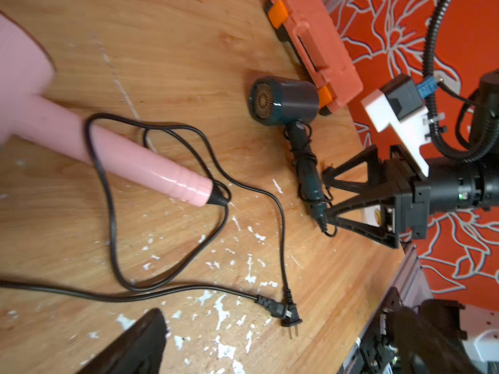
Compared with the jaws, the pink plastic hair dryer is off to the left.
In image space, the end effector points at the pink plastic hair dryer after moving up.
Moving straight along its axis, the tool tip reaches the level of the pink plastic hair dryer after 10 cm.
